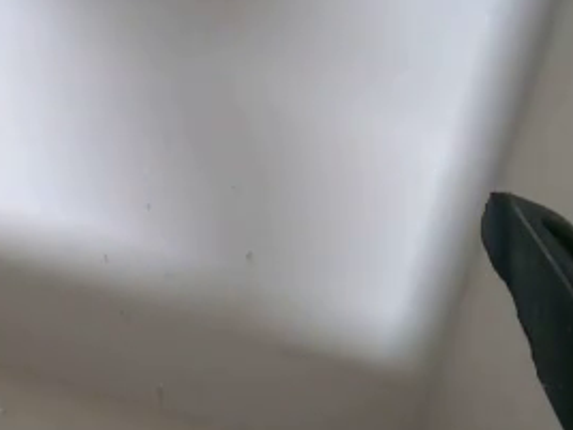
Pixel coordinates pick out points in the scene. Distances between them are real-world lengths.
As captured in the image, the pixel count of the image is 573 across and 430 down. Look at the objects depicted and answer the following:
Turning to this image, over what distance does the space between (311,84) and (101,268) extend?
0.144 m

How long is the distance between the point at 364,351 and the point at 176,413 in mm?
107

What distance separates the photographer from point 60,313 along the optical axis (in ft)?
1.191

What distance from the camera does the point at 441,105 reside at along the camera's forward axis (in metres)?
0.366

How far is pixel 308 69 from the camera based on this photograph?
357mm

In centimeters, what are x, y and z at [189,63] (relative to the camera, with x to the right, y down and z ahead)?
(-5.0, -7.7, 35.1)

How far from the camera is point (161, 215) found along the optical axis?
1.186 feet

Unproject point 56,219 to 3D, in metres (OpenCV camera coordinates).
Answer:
(-0.121, 0.002, 0.356)

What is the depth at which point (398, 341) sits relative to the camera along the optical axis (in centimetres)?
38.2

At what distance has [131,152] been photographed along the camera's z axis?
0.355 meters

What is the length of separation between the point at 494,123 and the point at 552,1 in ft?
0.200

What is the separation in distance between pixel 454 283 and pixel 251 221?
0.108 metres

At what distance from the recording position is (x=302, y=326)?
1.239 feet

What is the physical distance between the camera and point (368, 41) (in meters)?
0.358

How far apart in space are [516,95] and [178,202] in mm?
174

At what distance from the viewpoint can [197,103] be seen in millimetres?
354

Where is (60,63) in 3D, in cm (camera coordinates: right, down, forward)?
(-11.5, -7.8, 34.5)

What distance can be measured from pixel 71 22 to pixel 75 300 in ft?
0.475
